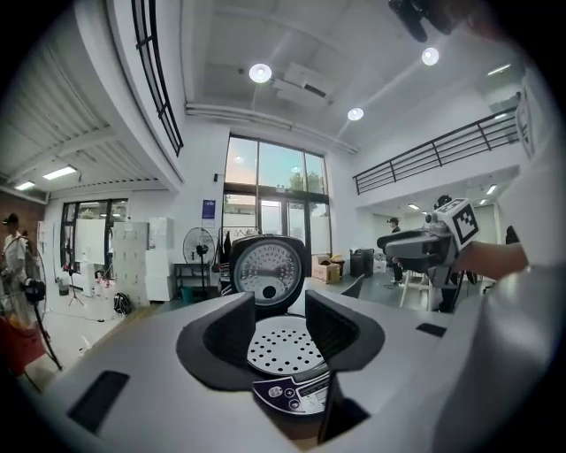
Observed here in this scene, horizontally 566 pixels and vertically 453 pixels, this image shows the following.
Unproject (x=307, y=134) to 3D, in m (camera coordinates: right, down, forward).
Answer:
(0.970, -3.318, 4.159)

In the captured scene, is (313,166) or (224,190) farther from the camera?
(313,166)

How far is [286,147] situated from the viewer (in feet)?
14.552

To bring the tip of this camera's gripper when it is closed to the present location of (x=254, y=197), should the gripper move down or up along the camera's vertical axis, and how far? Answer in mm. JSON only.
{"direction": "up", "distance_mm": 889}

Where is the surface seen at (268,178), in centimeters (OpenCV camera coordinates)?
(-35.9, -150.8, 398.2)

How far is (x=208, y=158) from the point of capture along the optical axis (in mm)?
3092

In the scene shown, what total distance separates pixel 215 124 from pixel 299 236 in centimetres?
437.6

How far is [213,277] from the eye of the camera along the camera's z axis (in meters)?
2.833

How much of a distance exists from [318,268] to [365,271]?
5.007 feet

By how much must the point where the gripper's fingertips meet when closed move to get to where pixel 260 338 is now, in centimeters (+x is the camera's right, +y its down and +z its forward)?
(-6.9, 29.3, 23.4)

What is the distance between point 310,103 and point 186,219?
499.0 cm

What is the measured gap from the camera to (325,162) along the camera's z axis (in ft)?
16.201

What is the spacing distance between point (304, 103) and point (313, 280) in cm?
561.3

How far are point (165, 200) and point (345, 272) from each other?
5.547m

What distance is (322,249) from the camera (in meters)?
4.483

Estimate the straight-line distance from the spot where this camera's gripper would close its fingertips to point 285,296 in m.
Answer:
0.398

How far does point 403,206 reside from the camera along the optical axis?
13.858ft

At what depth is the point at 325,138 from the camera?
14.405ft

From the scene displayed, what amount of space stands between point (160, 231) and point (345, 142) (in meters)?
6.809

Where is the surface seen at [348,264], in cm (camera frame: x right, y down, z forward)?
(234.0, 129.1, 417.4)

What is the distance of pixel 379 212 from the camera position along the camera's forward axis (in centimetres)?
539.4

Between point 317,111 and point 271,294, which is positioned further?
point 317,111

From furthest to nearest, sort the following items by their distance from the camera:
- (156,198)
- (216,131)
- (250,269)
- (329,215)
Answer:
(329,215) > (216,131) > (156,198) > (250,269)

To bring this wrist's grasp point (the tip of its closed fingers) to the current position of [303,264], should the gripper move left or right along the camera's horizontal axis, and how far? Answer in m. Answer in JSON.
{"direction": "right", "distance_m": 0.079}

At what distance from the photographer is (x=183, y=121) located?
2687 mm

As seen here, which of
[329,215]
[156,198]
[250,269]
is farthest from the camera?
[329,215]
